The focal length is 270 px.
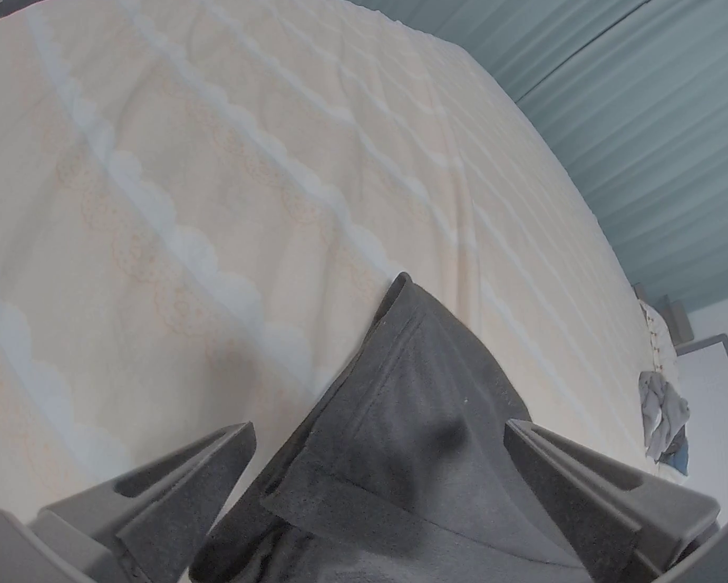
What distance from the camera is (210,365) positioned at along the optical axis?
9.3 cm

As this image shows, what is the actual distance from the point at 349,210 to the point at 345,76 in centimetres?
17.7

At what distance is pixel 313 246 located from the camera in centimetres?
13.6

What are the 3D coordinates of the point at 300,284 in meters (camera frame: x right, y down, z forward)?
(-0.029, -0.003, 0.125)

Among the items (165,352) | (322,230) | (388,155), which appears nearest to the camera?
(165,352)

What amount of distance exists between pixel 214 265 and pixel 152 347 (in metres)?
0.041

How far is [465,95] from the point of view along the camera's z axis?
0.433 meters

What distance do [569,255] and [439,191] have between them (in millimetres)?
333

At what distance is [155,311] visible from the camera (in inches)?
3.51

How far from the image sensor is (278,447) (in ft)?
0.311

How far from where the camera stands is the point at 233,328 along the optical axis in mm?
103

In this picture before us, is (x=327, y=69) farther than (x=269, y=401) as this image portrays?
Yes

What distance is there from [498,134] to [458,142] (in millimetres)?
221

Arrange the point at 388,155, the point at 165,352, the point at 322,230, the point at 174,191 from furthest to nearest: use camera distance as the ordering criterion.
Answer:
the point at 388,155 → the point at 322,230 → the point at 174,191 → the point at 165,352

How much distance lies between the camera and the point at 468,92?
18.27 inches

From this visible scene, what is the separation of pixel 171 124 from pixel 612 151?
5.398ft

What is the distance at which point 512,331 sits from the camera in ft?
0.684

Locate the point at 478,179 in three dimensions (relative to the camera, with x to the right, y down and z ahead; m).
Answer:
(0.129, -0.129, 0.284)

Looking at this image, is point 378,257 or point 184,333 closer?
point 184,333

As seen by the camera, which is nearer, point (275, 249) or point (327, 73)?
point (275, 249)

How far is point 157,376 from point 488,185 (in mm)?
341

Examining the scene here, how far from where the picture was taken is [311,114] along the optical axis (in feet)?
0.586

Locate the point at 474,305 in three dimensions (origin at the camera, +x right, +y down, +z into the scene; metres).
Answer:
(0.077, 0.010, 0.181)
